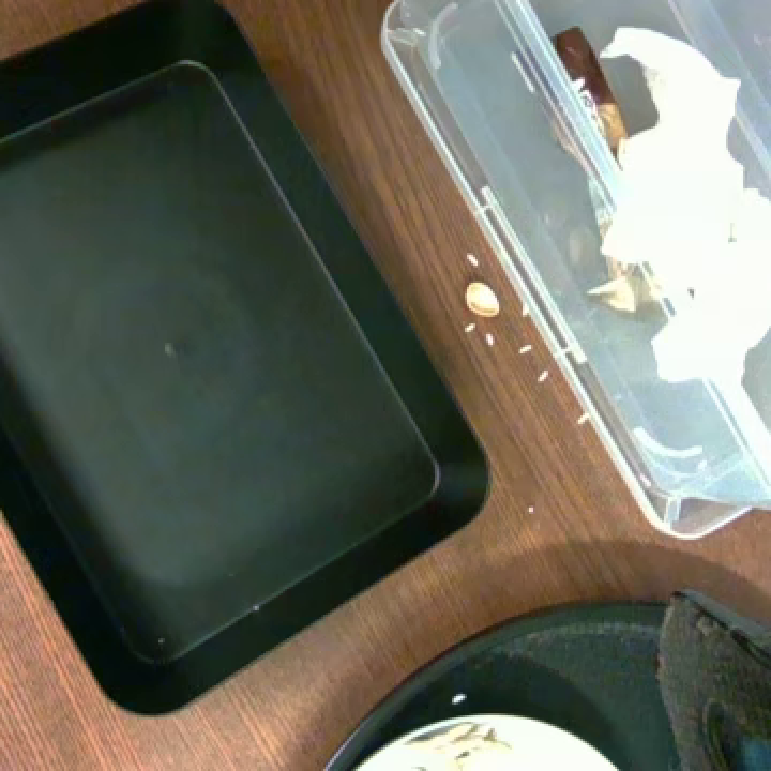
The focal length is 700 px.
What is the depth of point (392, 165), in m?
0.364
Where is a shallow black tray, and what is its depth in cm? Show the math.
Location: (213, 429)
Edges: (0, 64), (318, 615)
Apparent span = sqrt((318 - 0)**2 + (615 - 64)**2) = 636 px
Actual span ~ 28.0 cm
Distance = focal length * actual span / apparent span = 700 * 28.0 / 636 = 30.8 cm
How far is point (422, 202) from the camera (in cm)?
36.5
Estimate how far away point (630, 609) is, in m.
0.349
